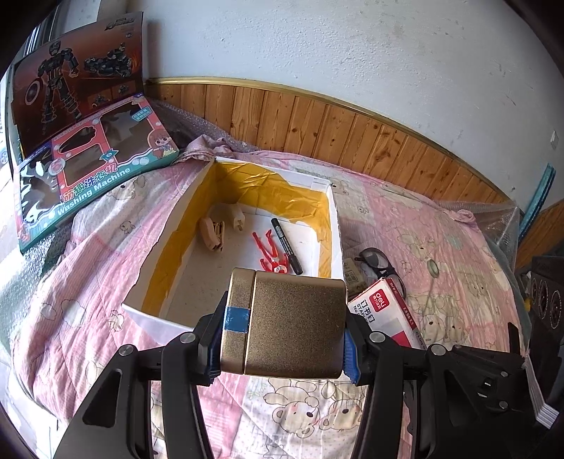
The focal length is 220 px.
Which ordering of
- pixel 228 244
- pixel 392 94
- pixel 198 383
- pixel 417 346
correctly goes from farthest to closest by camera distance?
pixel 392 94 > pixel 228 244 > pixel 417 346 > pixel 198 383

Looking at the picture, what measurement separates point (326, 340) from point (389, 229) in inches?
20.79

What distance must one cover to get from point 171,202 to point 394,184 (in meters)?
0.715

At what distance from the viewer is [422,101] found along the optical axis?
0.467 meters

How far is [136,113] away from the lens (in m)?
0.429

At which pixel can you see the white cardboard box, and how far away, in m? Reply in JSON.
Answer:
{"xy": [148, 320], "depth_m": 0.168}

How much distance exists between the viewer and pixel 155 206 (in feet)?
1.386

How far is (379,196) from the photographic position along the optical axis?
0.640 m

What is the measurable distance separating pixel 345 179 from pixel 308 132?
0.622 feet

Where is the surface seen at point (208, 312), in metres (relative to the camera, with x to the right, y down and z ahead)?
(-0.110, 0.109, 0.298)

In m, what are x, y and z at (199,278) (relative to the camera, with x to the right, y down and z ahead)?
(-0.134, 0.063, 0.333)

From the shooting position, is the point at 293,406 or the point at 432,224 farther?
the point at 432,224

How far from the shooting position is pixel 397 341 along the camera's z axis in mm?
116

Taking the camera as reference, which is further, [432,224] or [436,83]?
[432,224]

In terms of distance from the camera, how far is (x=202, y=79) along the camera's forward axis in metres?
0.497

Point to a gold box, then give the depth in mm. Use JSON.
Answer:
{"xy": [287, 325], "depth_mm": 83}

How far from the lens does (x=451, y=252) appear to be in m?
0.532

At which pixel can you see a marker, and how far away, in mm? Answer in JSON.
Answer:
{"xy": [286, 245], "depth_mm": 402}

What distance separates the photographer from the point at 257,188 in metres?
0.412

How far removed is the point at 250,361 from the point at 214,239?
30.6cm
